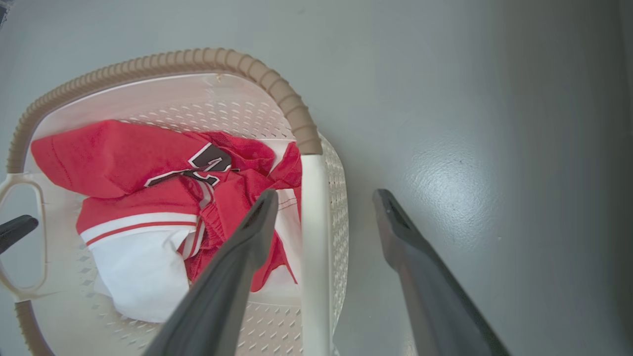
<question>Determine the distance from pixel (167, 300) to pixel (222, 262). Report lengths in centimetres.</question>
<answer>around 21.1 cm</answer>
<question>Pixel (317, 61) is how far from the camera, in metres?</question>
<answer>around 0.249 m</answer>
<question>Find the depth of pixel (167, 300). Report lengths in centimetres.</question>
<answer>around 22.2 cm</answer>
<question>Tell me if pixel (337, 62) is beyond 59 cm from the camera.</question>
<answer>no</answer>
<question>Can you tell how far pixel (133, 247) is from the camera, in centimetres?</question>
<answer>around 20.4 cm</answer>
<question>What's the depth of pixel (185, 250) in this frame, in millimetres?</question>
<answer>around 217 mm</answer>
